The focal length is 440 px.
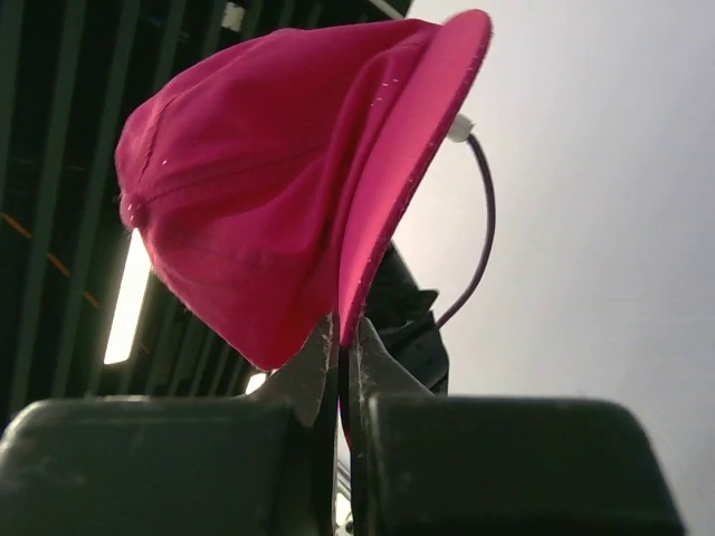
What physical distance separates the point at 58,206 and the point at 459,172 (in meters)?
1.69

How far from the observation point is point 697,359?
54.9 cm

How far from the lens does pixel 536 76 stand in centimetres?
64.0

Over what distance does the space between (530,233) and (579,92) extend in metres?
0.21

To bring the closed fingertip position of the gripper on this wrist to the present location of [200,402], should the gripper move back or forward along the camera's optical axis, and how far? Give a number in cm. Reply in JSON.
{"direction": "back", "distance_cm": 11.5}

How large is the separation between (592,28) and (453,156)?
253mm

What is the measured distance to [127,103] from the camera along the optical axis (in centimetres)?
164.8

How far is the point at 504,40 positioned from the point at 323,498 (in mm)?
751

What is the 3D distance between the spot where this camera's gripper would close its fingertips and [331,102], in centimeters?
8.8

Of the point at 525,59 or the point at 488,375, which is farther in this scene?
the point at 488,375

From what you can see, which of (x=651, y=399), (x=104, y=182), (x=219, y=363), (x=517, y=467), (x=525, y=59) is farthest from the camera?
(x=219, y=363)

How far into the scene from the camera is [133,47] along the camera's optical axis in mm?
1544

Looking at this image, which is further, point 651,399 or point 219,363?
point 219,363

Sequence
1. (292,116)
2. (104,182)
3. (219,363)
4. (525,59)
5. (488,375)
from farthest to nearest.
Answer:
(219,363), (104,182), (488,375), (525,59), (292,116)

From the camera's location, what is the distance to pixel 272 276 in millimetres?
169

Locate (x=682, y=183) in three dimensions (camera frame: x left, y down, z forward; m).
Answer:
(-0.416, -0.113, 0.546)

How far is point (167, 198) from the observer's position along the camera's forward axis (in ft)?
0.59

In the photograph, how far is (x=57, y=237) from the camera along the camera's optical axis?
1807 millimetres

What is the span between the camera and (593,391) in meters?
0.63

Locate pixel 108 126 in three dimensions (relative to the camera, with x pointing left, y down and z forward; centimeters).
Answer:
(89.6, -54.1, 160.6)

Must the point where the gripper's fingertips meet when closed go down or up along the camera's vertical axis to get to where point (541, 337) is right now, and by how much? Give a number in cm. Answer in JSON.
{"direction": "down", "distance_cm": 8.1}

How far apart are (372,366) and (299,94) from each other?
0.397ft

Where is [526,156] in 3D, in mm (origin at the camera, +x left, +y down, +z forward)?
(-264, -175, 657)

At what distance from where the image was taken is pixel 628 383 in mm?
598

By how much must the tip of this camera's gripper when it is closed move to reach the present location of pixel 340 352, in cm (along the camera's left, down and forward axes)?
(0.1, 0.2, -4.1)

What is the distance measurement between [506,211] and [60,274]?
6.248 ft

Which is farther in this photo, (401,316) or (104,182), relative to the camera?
(104,182)
